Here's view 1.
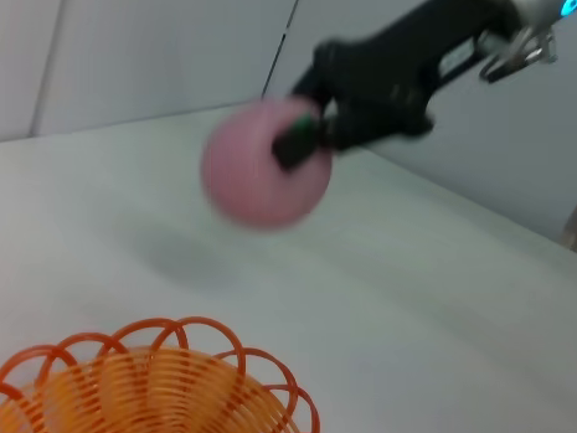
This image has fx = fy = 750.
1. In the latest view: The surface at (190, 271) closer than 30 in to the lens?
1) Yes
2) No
1) Yes
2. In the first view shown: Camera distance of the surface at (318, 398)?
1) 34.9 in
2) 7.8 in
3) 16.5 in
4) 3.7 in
3) 16.5 in
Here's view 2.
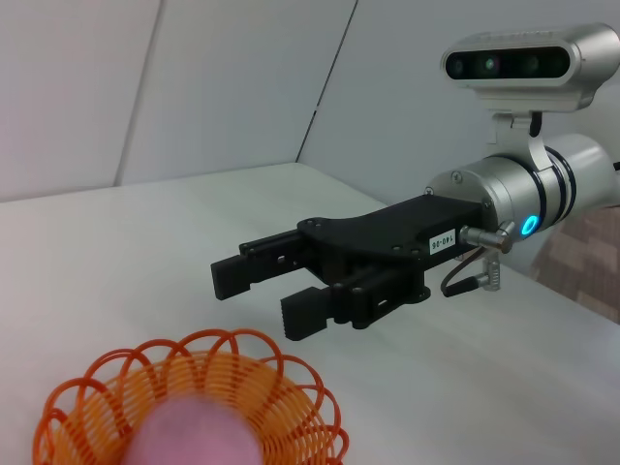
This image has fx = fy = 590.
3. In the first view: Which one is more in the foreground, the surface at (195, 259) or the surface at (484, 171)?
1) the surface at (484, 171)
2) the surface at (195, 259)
2) the surface at (195, 259)
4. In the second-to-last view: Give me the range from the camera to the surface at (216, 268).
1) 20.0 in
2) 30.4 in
1) 20.0 in
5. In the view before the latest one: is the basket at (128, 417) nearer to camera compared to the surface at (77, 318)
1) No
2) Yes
2) Yes
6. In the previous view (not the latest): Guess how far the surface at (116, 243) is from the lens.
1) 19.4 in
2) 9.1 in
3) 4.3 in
1) 19.4 in
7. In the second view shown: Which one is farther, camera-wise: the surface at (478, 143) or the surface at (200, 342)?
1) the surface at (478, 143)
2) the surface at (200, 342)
1) the surface at (478, 143)
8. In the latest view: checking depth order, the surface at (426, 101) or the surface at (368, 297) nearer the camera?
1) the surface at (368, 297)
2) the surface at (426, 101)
1) the surface at (368, 297)
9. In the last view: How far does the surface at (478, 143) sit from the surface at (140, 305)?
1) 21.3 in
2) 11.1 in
1) 21.3 in
